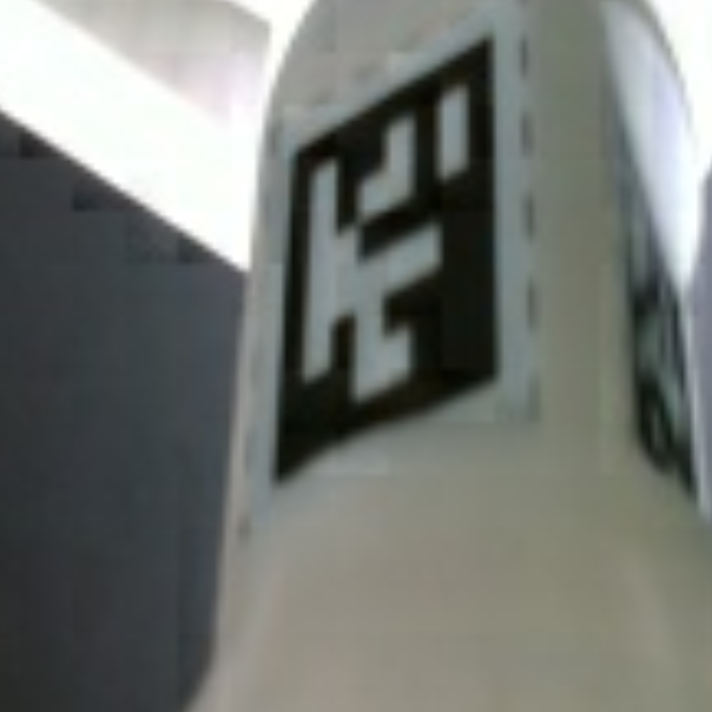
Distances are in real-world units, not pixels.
**Kindly provide the distance between the spot at (510, 69) and the spot at (385, 570).**
That's roughly 3.0 centimeters.

**Kindly provide the distance between the spot at (405, 669) and the spot at (102, 194).**
That's roughly 23.1 centimeters.

**Kindly provide the distance between the spot at (405, 332) and the spot at (75, 616).**
That's roughly 30.2 centimeters.

**How far does the camera sit from the spot at (89, 95)?**
Somewhere near 23.0 centimeters.

**Pick the farther one: the spot at (102, 194) or the spot at (405, 332).**
The spot at (102, 194) sits farther back.

**distance camera the spot at (75, 616)**
Its depth is about 36.0 centimeters.

